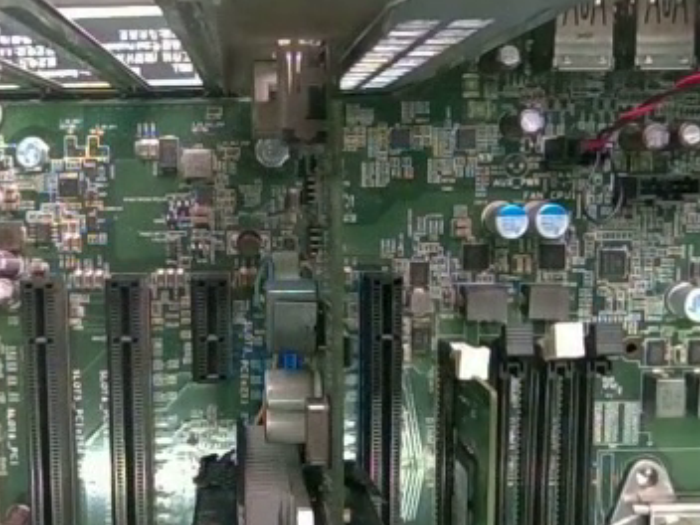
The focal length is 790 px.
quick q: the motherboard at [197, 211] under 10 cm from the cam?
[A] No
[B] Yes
A
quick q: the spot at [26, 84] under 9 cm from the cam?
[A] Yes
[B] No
B
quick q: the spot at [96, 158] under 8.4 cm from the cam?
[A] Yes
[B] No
B
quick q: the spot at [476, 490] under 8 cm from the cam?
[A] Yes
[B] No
B
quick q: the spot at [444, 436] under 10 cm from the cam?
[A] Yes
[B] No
B
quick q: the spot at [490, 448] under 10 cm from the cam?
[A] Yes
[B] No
B
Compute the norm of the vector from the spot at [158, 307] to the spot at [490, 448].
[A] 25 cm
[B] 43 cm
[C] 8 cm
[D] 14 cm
C
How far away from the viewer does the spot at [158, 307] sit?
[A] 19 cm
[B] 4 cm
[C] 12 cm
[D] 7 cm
A
